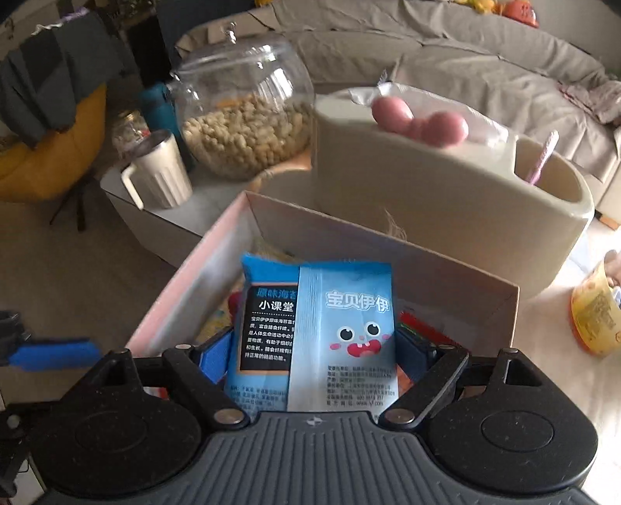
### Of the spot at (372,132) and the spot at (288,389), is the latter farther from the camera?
Nope

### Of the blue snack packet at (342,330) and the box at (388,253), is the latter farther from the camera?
Yep

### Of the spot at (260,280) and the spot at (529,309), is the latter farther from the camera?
Yep

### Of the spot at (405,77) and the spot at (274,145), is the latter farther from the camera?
Nope

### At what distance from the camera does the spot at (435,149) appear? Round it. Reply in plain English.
Measured from the camera, the spot at (435,149) is 16 cm away.

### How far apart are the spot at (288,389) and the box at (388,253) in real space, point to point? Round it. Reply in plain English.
The estimated distance from the box at (388,253) to the spot at (288,389) is 10 cm.

